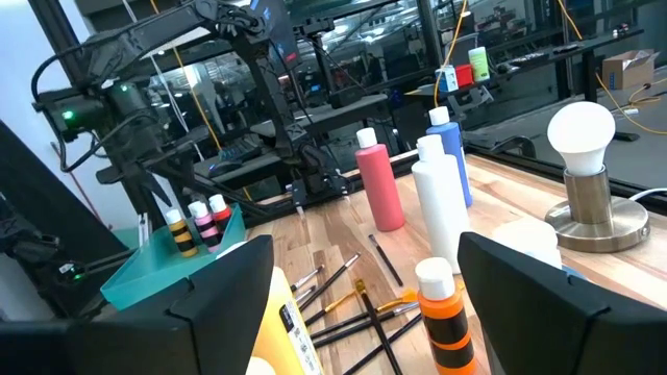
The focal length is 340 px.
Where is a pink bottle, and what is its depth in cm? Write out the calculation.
Position in the image: (373, 163)
Endpoints: (365, 128), (391, 230)
Apparent size = √((391 − 365)² + (230 − 128)²) = 105 px
Actual size ≈ 16.9 cm
Distance from the camera = focal length × actual size ÷ apparent size = 340 × 16.9 ÷ 105 = 54.7 cm
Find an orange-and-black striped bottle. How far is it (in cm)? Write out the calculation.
Position in the image: (441, 298)
Endpoints: (424, 322), (464, 312)
Apparent size = √((464 − 424)² + (322 − 312)²) = 41 px
Actual size ≈ 3.1 cm
Distance from the camera = focal length × actual size ÷ apparent size = 340 × 3.1 ÷ 41 = 25.7 cm
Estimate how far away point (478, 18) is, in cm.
321.2
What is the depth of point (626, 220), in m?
0.365
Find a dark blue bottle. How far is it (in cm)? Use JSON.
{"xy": [445, 126], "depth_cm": 51.4}
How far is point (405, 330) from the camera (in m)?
0.336
